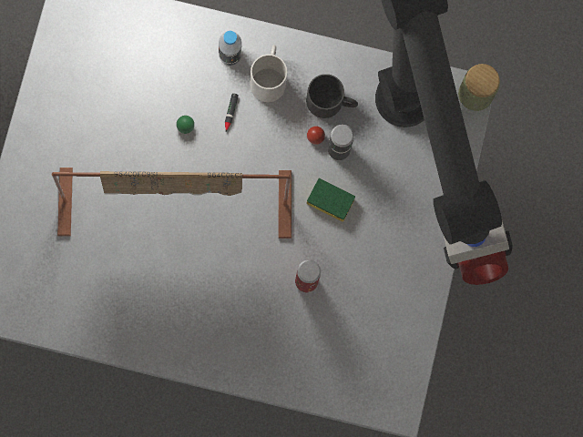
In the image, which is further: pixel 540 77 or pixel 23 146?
pixel 540 77

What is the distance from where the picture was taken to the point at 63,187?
4067 mm

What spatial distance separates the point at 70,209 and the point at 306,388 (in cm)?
67.9

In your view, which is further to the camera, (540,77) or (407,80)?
(540,77)

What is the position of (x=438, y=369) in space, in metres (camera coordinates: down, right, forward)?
(0.401, 0.391, 4.691)

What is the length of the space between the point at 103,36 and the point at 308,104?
511 millimetres

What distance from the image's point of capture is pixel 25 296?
4024 millimetres

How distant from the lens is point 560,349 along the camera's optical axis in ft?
15.464

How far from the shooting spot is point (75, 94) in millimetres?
4126

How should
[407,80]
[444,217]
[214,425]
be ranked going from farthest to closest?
[214,425] → [407,80] → [444,217]

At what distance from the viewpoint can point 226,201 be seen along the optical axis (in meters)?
4.085

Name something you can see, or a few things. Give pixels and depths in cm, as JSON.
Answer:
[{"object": "can", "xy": [308, 276], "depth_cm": 392.0}, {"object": "mug", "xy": [327, 96], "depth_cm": 414.2}]

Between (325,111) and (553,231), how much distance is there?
38.79 inches

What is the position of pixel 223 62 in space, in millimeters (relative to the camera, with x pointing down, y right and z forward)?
(-367, -159, 4146)

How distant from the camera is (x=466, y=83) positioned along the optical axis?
4.037m

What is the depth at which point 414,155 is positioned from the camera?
412.4cm

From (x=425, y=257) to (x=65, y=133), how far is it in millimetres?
886

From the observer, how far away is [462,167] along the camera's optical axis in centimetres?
367.9
